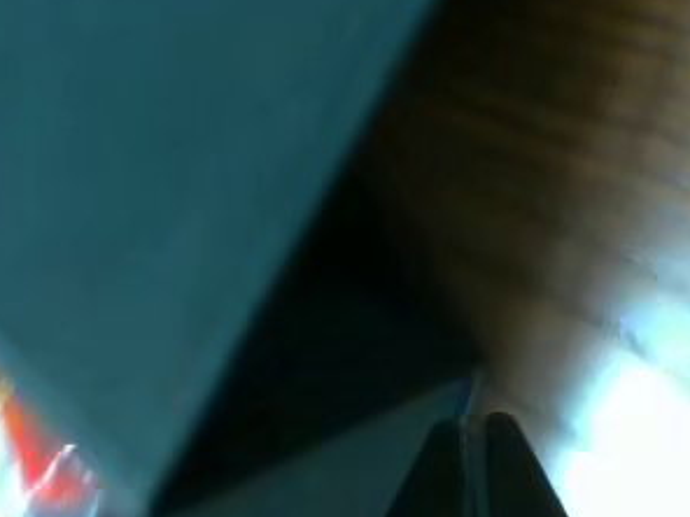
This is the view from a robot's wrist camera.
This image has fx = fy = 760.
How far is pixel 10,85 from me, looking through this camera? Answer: Estimated at 15.0 cm.
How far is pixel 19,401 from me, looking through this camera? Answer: Estimated at 12.8 cm.
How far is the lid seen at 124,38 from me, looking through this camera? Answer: Estimated at 13.6 cm.
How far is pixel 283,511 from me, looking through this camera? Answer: Estimated at 13.2 cm.
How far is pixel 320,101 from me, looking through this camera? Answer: Estimated at 10.8 cm.
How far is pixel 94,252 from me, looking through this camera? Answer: Estimated at 12.6 cm.
